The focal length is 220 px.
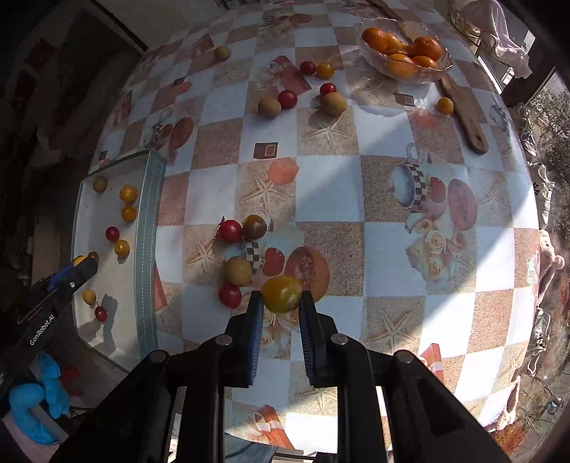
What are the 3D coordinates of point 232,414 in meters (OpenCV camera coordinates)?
(-0.055, 0.200, 0.194)

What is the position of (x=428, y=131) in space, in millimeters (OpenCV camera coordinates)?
(161, -121, 173)

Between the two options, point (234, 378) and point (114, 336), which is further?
point (114, 336)

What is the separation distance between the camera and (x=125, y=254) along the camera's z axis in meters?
0.24

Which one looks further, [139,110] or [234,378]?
[139,110]

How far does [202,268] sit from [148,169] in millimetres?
137

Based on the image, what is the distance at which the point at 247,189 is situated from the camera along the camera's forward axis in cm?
21.6

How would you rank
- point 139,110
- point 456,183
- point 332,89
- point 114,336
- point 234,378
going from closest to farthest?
1. point 234,378
2. point 456,183
3. point 332,89
4. point 114,336
5. point 139,110

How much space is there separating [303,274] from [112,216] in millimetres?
298

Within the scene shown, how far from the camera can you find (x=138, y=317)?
7.89 inches

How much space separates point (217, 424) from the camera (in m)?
0.04

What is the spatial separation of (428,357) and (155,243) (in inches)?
12.95

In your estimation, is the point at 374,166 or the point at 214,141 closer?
the point at 374,166

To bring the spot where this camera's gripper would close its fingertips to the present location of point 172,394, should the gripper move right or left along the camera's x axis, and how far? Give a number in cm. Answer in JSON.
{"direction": "left", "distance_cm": 3.6}

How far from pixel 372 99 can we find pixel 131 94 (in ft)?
1.53

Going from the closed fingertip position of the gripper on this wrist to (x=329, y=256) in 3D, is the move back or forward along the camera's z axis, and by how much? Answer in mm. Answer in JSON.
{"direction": "forward", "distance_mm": 61}

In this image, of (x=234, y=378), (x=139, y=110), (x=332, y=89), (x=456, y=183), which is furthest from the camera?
(x=139, y=110)

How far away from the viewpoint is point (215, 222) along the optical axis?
8.72 inches

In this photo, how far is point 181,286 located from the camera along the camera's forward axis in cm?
22.5

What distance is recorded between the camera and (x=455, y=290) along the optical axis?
0.510ft

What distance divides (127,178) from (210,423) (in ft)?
1.13

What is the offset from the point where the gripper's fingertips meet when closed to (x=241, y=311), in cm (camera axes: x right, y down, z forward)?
(-3.9, 3.0, 7.7)

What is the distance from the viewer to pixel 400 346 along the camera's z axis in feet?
0.54

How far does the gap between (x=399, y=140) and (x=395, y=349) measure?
0.20 meters

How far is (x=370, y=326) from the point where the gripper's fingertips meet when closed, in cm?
10.0

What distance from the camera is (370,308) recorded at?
17.6cm

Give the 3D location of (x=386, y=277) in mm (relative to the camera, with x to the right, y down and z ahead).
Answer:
(94, 30, 176)
